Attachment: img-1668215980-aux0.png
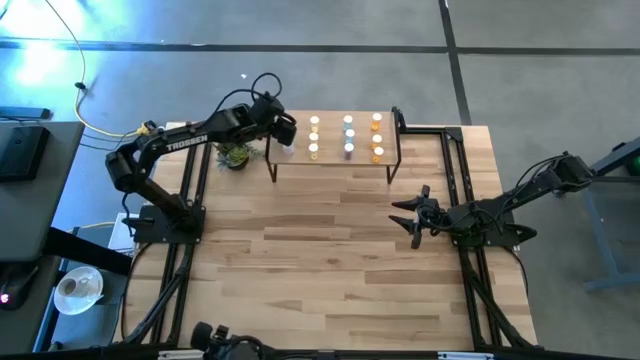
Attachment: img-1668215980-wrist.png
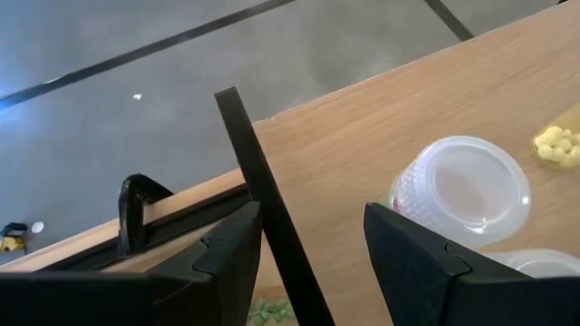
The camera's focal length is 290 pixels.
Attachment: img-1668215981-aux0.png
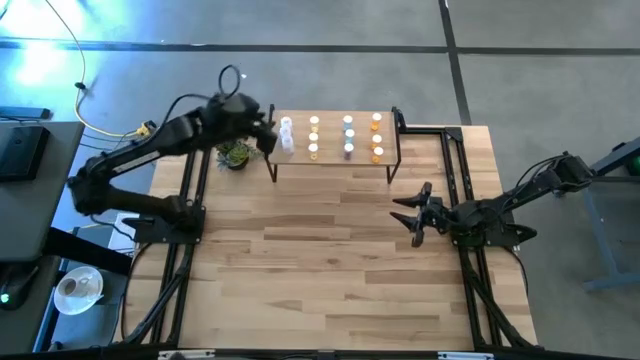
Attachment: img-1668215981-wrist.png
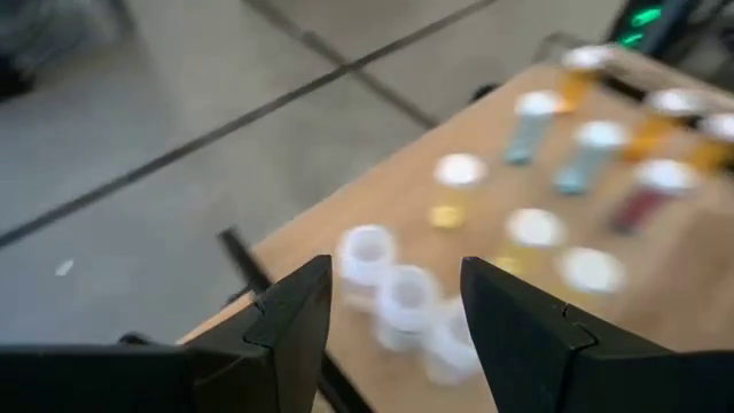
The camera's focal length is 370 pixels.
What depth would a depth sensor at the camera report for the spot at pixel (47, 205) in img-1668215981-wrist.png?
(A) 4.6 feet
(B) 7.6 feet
A
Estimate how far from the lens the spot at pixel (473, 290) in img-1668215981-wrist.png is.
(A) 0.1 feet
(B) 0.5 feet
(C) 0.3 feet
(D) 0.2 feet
C
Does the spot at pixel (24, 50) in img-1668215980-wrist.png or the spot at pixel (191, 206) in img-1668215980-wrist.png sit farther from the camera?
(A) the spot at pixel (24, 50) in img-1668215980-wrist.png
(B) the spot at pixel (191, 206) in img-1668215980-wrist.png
A
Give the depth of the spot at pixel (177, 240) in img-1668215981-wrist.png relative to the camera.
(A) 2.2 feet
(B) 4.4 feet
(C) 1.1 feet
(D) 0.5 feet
B
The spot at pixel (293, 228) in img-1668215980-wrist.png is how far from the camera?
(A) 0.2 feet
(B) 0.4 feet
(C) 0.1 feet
B
